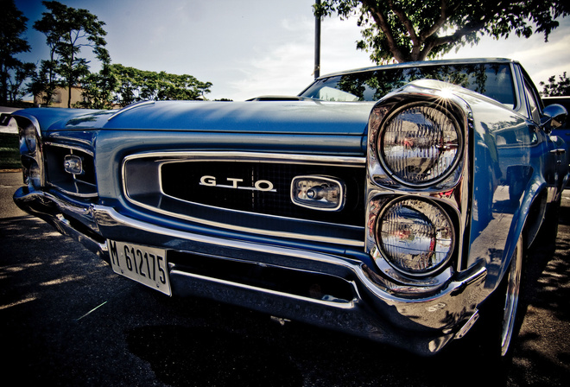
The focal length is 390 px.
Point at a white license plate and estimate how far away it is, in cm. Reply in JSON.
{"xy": [141, 264], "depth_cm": 128.3}
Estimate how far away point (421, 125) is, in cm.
91.7
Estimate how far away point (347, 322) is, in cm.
102.1
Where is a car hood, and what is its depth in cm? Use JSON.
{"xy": [216, 118], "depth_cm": 124.1}
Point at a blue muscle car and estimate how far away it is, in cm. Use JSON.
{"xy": [319, 198], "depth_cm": 113.6}
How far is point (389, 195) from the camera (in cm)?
93.5
